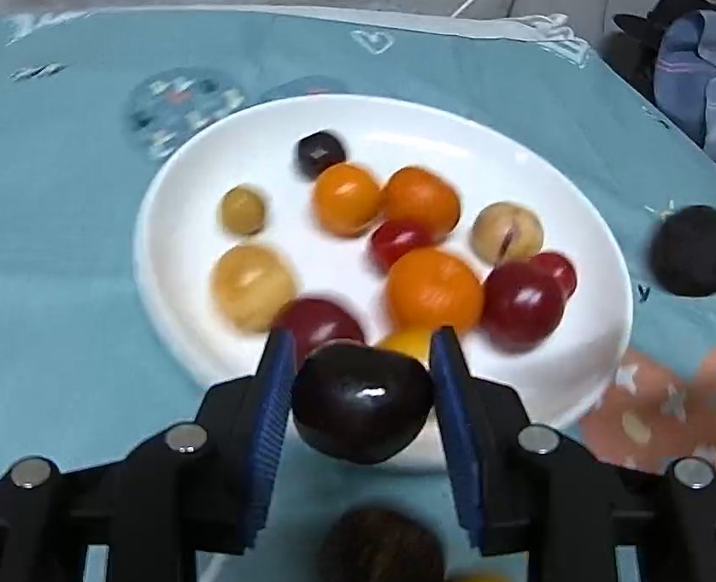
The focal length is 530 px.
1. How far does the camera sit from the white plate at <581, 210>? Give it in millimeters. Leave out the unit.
298
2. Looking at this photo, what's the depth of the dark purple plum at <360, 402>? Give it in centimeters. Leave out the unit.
11.1
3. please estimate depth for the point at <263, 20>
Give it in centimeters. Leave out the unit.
46.3
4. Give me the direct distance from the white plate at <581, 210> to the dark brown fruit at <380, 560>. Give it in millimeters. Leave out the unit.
233
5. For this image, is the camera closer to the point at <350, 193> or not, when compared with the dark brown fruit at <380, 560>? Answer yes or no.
no
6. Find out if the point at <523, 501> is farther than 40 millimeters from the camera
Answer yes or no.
yes
